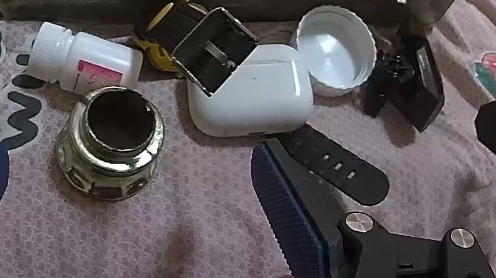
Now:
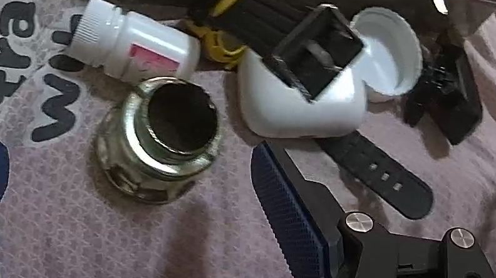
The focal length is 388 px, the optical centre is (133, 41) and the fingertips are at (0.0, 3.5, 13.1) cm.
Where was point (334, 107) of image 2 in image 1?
[278, 103]
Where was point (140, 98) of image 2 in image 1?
[84, 106]
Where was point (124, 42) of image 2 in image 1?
[72, 59]
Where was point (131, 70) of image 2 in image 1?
[81, 83]
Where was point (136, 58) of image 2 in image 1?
[84, 72]
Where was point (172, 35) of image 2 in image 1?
[117, 50]
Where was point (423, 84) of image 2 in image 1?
[381, 75]
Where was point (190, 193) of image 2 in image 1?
[144, 191]
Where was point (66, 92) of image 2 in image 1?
[28, 107]
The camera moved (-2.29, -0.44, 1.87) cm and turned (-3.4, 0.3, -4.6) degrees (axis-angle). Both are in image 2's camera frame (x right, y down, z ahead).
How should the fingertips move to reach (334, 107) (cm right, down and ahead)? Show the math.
Match in image 1: (278, 103)
Lens distortion: too large to triangulate
Depth: about 14.6 cm
Right of the camera: about 8.5 cm
Down from the camera: about 2.8 cm
From the fingertips = (right, down, depth) - fingertips = (8.5, 2.8, 14.6) - (0.0, 3.5, 13.1) = (8.5, -0.7, 1.5) cm
Between the fingers? no
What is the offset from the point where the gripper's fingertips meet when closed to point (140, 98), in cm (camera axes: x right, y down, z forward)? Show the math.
Match in image 1: (84, 106)
Lens distortion: small
Without the rotation = (84, 106) rotated by (3.4, -0.3, 4.6) degrees = (78, 78)
Disparity in x = 78 - 140 = -62 px
Pixels from centre = 78 - 133 = -55 px
Depth = (focal length * move right - pixels from centre * move ahead) / disparity = (388 * (-2.29) - (-55) * 1.87) / (-62) = (-888.52 - (-102.85)) / (-62) = -785.67 / (-62) = 12.7 cm
Right of the camera = (x - centre x) * depth / focal length = (140 - 133) * 12.7 / 388 = 0.2 cm
Down from the camera = (y - centre y) * depth / focal length = (98 - 41) * 12.7 / 388 = 1.9 cm
From the fingertips = (right, down, depth) - fingertips = (0.2, 1.9, 12.7) - (0.0, 3.5, 13.1) = (0.2, -1.6, -0.4) cm
Between the fingers? maybe
